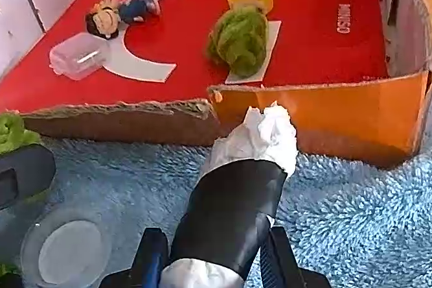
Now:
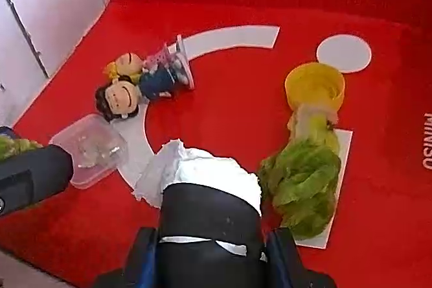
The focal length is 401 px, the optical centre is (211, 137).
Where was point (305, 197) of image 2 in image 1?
[239, 39]
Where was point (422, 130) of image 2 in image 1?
[337, 13]
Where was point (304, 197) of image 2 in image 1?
[238, 39]
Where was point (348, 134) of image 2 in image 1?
[277, 22]
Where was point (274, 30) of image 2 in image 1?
out of view
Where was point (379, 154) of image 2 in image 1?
[301, 29]
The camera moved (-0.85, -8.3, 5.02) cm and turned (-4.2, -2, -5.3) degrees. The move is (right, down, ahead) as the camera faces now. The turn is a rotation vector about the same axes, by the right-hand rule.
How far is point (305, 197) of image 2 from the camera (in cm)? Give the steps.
In image 1: (239, 39)
Lens distortion: small
With the camera's turn undone = (239, 39) rotated by (4.2, 2, 5.3) degrees = (264, 11)
Parallax in y = 11 - 197 = -186 px
Pixels from centre = 11 - 137 = -126 px
Depth = (focal length · move down - pixels from centre · move ahead) / parallax = (401 · (-8.3) - (-126) · 5.02) / (-186) = (-3328.3 - (-632.52)) / (-186) = -2695.78 / (-186) = 14.5 cm
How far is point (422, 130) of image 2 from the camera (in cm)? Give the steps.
In image 1: (337, 13)
Lens distortion: too large to triangulate
Estimated depth ≈ 17.5 cm
